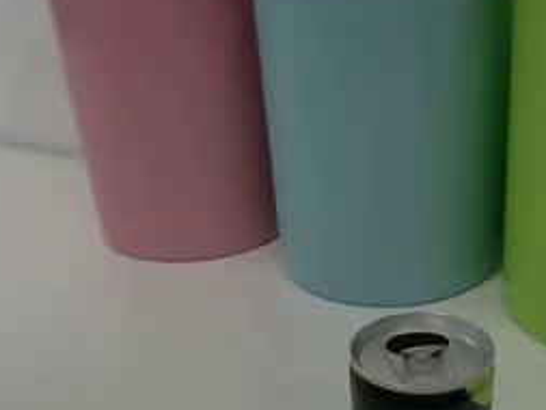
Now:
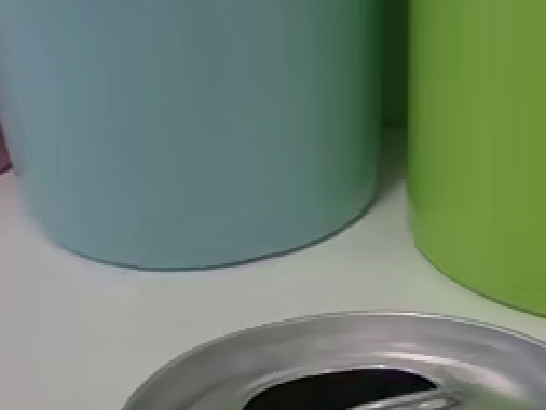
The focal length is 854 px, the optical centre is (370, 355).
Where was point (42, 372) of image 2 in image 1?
[285, 348]
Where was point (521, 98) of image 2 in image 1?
out of view
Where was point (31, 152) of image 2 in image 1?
[292, 233]
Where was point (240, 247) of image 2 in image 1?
[399, 295]
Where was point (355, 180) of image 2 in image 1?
[471, 264]
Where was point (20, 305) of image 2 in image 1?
[276, 314]
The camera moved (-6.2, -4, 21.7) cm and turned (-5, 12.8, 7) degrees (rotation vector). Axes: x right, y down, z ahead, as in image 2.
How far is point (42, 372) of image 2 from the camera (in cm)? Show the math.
Match in image 1: (285, 348)
Lens distortion: small
Without the rotation = (285, 348) rotated by (5, -12.8, -7) degrees = (79, 294)
Shift in y = 294 − 372 = -78 px
Pixels from centre = 294 − 355 = -61 px
Depth = (focal length × move down − pixels from centre × move ahead) / shift = (854 × (-4) − (-61) × 21.7) / (-78) = (-3416 − (-1323.7)) / (-78) = -2092.3 / (-78) = 26.8 cm
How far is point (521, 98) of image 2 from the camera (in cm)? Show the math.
Match in image 1: out of view, so can't triangulate
Estimated depth ≈ 25.0 cm
